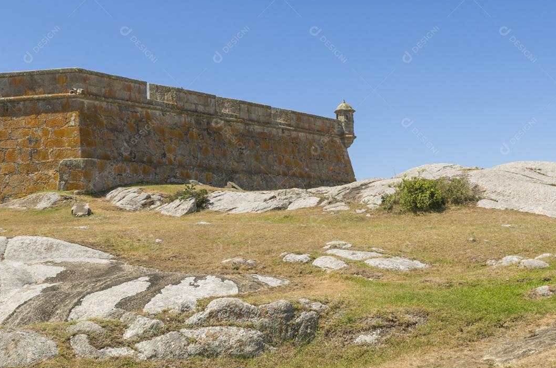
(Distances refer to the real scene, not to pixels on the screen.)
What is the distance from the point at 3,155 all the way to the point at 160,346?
19.7 m

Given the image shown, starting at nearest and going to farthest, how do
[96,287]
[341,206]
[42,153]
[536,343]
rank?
[536,343], [96,287], [341,206], [42,153]

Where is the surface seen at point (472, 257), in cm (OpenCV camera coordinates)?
(447, 169, 1361)

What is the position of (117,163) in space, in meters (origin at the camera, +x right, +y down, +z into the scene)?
(-7.15, -0.91, 26.38)

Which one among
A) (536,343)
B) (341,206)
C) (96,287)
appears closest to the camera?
(536,343)

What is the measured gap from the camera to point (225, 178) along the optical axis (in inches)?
1207

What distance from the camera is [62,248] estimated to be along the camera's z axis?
14.5 metres

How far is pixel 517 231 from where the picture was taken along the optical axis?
15638mm

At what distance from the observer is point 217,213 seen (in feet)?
72.5

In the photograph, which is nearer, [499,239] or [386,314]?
[386,314]

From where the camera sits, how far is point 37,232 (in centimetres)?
1639

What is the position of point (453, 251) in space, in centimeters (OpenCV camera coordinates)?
(421, 162, 1420)

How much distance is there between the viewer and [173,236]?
16444 millimetres

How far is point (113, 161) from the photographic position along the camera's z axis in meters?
26.3

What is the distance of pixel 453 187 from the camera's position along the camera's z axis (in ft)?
67.7

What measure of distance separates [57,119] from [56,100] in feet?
2.72

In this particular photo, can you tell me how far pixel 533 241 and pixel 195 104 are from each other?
786 inches

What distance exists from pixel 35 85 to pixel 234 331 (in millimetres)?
20347

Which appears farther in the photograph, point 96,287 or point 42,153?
point 42,153

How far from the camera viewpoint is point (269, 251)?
14601 millimetres

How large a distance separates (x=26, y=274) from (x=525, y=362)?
9.63 metres

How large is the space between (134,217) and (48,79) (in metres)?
9.04

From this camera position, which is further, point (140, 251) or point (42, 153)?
point (42, 153)
